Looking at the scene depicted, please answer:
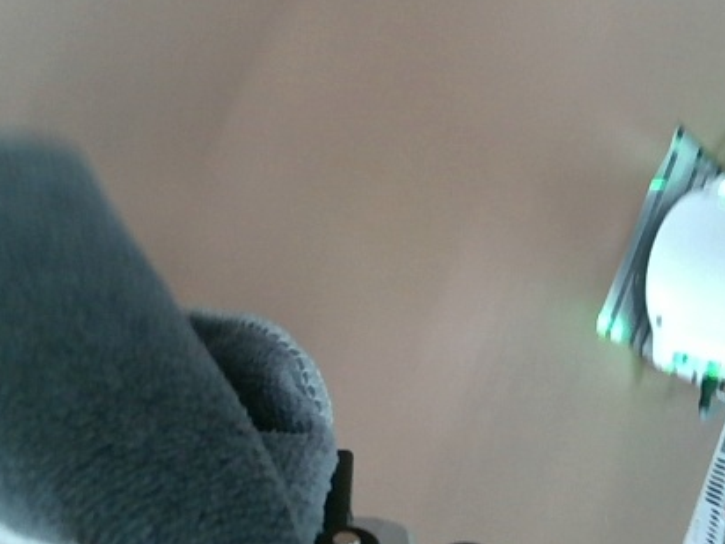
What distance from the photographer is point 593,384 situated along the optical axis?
1.908 ft

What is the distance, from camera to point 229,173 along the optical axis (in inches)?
14.53

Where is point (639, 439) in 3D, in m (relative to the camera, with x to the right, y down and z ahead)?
(0.253, 0.152, 0.632)

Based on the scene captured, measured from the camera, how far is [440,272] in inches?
18.29

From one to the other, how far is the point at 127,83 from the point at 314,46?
109 millimetres

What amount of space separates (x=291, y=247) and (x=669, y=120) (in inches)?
14.76

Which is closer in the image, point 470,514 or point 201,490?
point 201,490

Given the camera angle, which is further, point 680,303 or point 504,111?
point 680,303

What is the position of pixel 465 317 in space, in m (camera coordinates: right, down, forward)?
(0.072, 0.032, 0.485)

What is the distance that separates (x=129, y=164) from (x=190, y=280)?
0.07 m

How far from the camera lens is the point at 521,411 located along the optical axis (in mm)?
535

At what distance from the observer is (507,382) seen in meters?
0.52

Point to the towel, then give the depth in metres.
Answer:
[53, 365], 0.124 metres

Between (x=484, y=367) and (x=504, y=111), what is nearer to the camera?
(x=504, y=111)

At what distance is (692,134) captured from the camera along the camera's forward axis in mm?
602

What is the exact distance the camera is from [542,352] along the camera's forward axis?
1.761 feet

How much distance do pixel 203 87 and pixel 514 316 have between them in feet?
0.93

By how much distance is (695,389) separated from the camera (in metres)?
0.68
